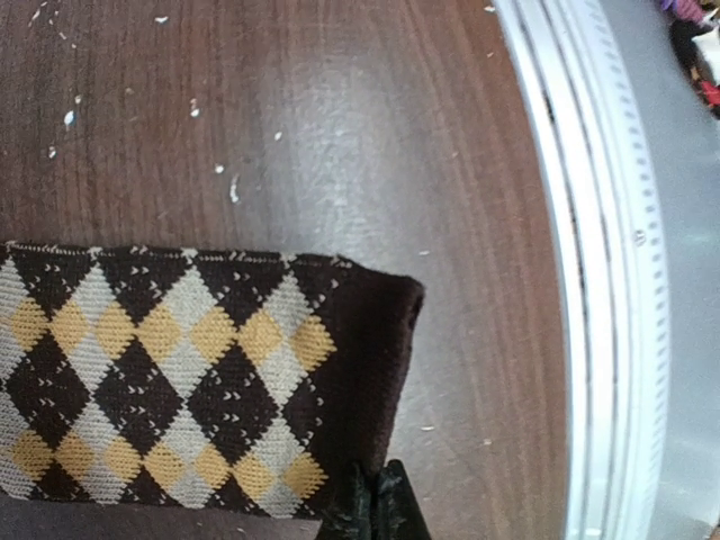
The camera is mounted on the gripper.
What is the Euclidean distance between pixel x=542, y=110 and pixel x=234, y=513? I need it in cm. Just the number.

21.6

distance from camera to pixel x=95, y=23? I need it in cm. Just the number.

8.3

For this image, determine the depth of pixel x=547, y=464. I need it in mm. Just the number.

164

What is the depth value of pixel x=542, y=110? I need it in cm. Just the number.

16.3

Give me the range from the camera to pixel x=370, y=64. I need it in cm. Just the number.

12.5

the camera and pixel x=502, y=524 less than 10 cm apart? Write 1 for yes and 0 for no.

0

